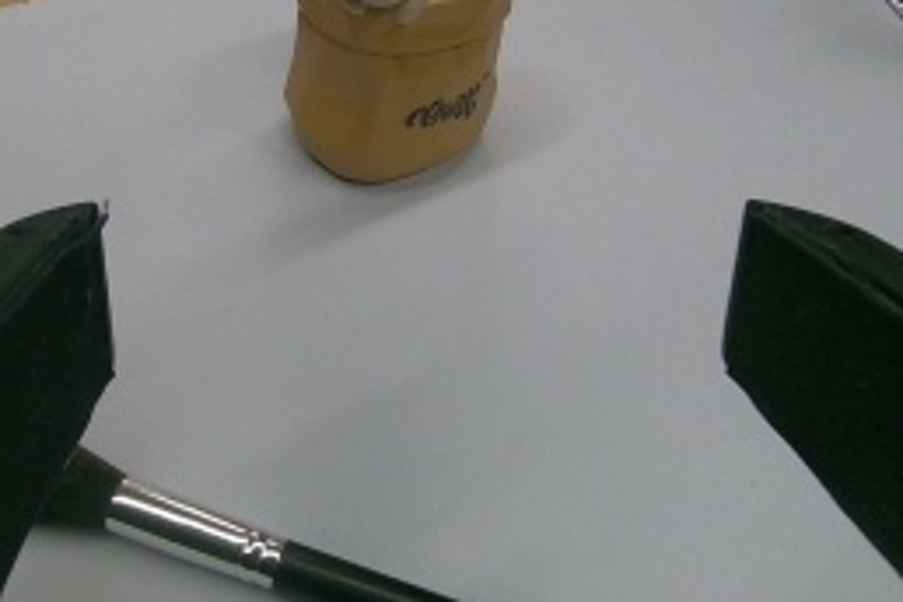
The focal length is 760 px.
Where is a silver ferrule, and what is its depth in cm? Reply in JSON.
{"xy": [152, 516], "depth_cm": 19.6}
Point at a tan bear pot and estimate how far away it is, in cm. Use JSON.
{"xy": [393, 82], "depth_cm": 26.8}
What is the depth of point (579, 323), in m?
0.255
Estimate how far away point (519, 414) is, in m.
0.229
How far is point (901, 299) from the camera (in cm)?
7.0
